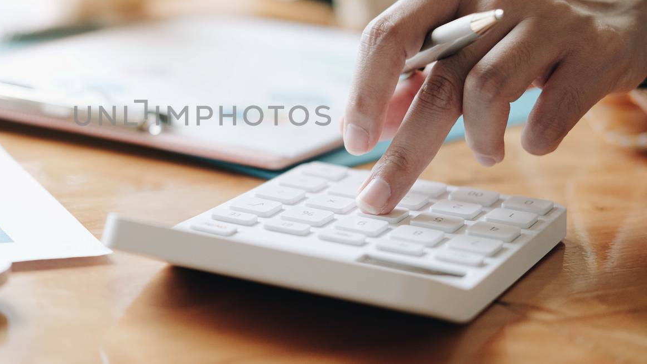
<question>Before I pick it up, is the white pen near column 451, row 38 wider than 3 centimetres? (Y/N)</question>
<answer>N.</answer>
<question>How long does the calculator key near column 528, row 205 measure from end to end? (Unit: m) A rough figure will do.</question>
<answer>0.02 metres.</answer>
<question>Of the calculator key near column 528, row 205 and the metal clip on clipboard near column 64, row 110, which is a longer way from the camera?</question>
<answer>The metal clip on clipboard.</answer>
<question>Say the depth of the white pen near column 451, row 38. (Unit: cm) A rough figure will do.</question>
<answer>47 centimetres.</answer>
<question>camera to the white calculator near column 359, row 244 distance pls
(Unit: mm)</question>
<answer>426 millimetres.</answer>
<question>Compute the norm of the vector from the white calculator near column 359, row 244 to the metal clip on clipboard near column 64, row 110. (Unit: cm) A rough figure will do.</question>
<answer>21 centimetres.</answer>
